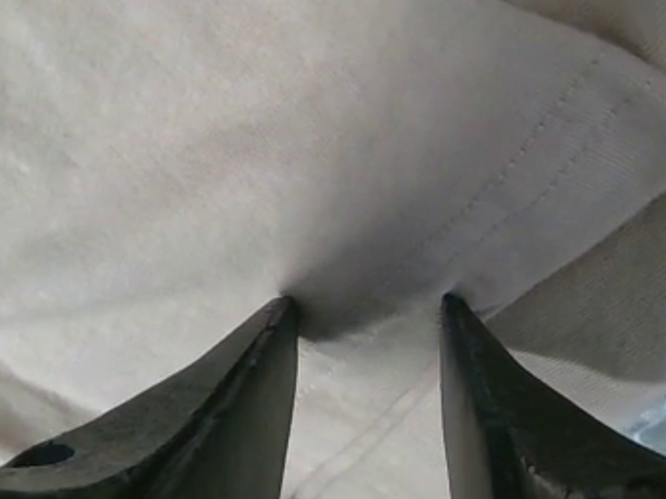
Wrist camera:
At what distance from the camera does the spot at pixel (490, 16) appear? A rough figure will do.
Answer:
The picture puts the spot at pixel (490, 16) at a depth of 11 centimetres.
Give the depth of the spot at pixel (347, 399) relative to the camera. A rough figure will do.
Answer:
In this image, the depth of the spot at pixel (347, 399) is roughly 18 centimetres.
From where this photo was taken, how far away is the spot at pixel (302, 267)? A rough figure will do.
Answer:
The z-distance from the camera to the spot at pixel (302, 267) is 15 centimetres.
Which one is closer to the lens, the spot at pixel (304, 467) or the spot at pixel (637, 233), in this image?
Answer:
In the comparison between the spot at pixel (304, 467) and the spot at pixel (637, 233), the closer to the camera is the spot at pixel (637, 233).
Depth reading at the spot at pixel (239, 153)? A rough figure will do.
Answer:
Seen from the camera, the spot at pixel (239, 153) lies at a depth of 14 centimetres.
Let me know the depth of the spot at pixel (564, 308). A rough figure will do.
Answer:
Looking through the camera, the spot at pixel (564, 308) is about 14 centimetres away.
